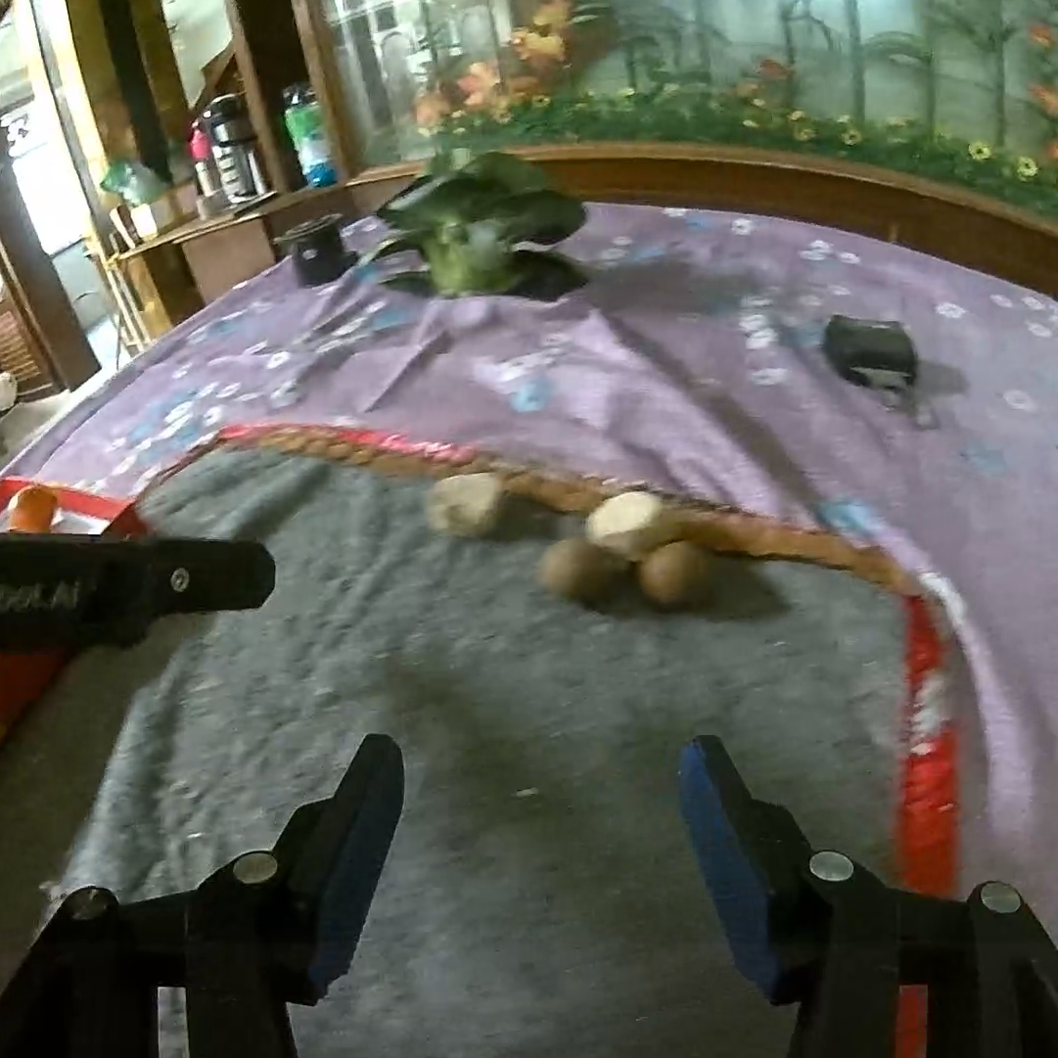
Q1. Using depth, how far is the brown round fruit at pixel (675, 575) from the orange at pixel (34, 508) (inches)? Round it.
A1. roughly 15 in

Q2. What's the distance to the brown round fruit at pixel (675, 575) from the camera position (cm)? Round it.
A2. It's 19 cm away.

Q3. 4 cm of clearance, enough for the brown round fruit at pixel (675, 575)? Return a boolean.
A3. true

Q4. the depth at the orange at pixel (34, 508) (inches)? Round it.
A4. Somewhere near 11 in.

